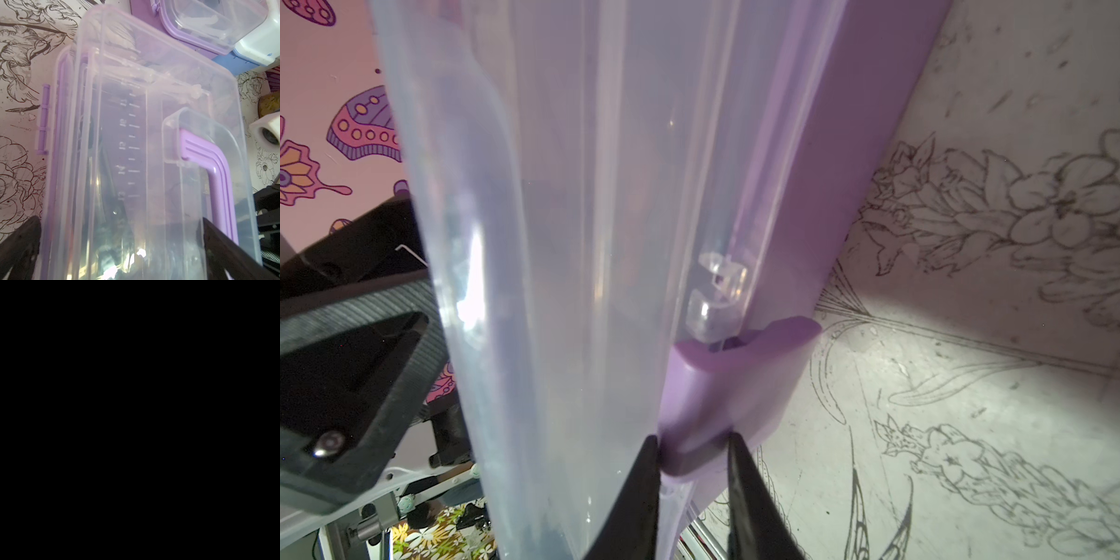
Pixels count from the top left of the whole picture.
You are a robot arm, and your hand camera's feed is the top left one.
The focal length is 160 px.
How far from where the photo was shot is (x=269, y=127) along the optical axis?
15.6cm

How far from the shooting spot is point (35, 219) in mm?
86

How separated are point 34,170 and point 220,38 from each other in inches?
11.69

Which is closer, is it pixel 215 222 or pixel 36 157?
pixel 215 222

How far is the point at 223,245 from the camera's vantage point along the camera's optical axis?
0.078 m

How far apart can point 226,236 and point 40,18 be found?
26.6 cm

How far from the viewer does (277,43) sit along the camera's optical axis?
0.309m

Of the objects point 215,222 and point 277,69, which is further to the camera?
point 277,69

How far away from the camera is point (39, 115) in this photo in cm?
14.2

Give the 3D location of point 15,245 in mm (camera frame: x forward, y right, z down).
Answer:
(67, -58, 46)

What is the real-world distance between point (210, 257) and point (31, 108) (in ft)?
0.635

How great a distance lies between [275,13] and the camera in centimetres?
26.4

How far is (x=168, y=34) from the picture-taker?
219 millimetres

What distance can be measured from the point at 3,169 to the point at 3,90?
7.7cm

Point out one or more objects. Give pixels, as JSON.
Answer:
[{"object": "moulded ruler scale", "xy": [129, 150]}, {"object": "toolbox lid", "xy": [144, 120]}]

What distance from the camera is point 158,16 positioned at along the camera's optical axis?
0.680ft

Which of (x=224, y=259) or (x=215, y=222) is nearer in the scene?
(x=224, y=259)

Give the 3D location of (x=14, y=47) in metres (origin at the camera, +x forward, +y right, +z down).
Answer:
(0.158, -0.141, -0.097)
